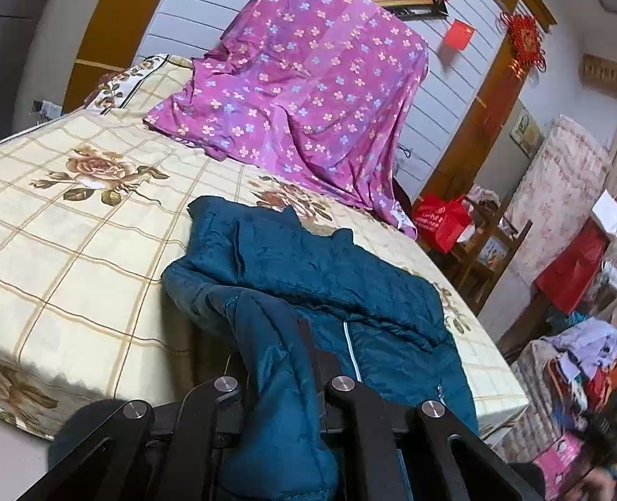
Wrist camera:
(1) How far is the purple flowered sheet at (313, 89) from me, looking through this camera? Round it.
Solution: About 1.20 meters.
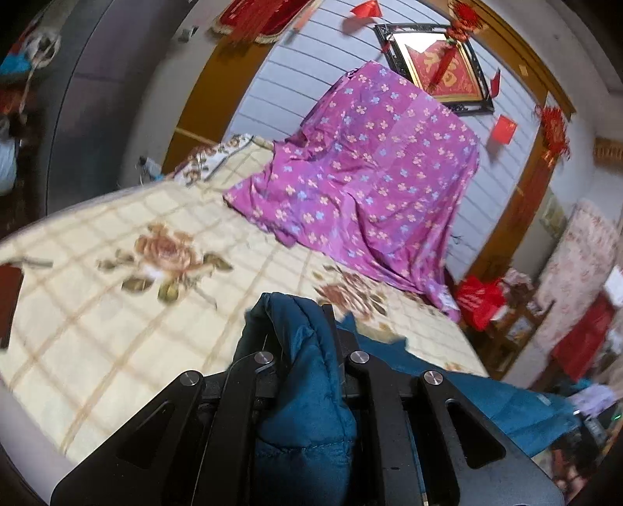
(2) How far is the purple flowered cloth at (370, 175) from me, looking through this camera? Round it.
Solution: About 1.14 meters.
